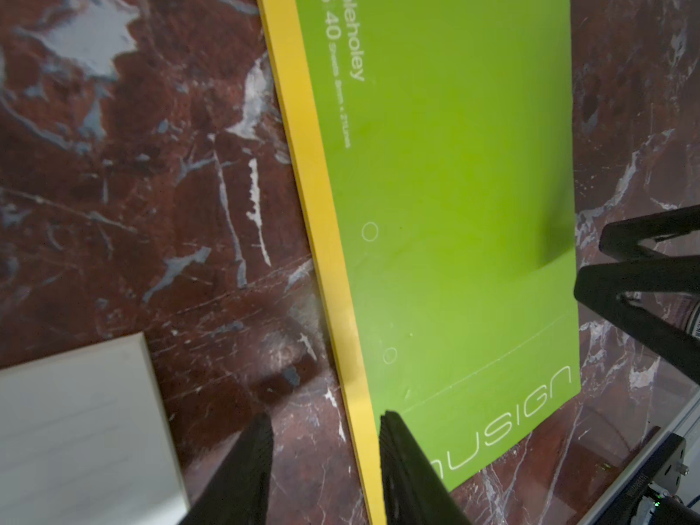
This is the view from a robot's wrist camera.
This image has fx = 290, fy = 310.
distance camera to the point at (607, 452):
27 cm.
farther target (the point at (537, 20), the point at (393, 432)):
The point at (537, 20).
distance between the point at (607, 452) and the point at (537, 20):
32 cm.
the point at (524, 238) distance to camera:
15 cm.
the point at (402, 317) z distance from camera:
12 cm.
